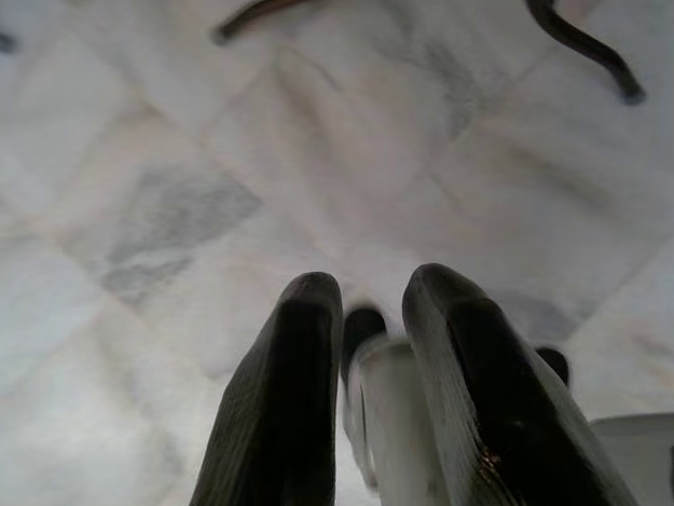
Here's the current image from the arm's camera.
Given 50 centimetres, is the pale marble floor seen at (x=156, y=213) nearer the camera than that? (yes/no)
No
